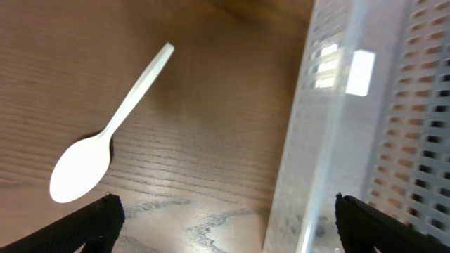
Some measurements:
### Along the gripper's pointing direction, would the white spoon at 81,165 lie beyond a 40 mm advance?
[1] No
[2] Yes
2

### What's the lateral misalignment of the white spoon at 81,165 relative to the jaws?
[1] right 133 mm
[2] left 133 mm
2

### how far the utensil handle at 150,73 from gripper fingers
[1] 293 mm
[2] 541 mm
[3] 158 mm
3

